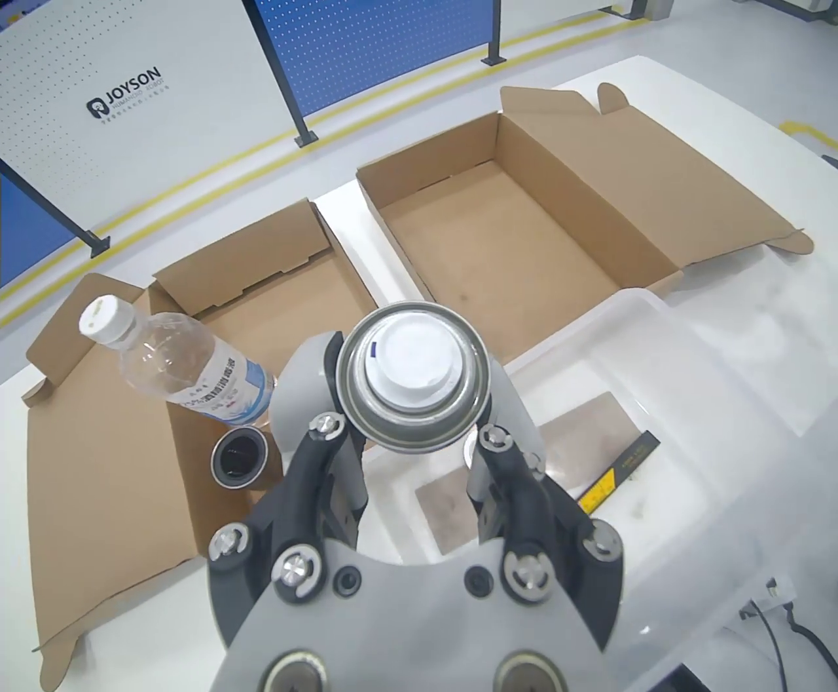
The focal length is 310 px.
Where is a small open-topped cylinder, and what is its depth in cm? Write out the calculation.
Pixel: (240, 456)
Edge pixels: (246, 425), (246, 487)
Span in the image = 487 - 425 = 62 px
True span ≈ 5.0 cm
Depth = focal length * true span / span in the image = 310 * 5.0 / 62 = 25.0 cm
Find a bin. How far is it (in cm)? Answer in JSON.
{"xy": [655, 301], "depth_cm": 23.5}
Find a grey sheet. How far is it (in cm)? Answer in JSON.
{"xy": [589, 427], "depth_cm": 29.4}
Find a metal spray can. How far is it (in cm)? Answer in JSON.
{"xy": [413, 388], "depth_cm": 8.9}
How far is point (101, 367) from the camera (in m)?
0.353
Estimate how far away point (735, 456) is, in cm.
23.5
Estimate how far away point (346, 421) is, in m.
0.099
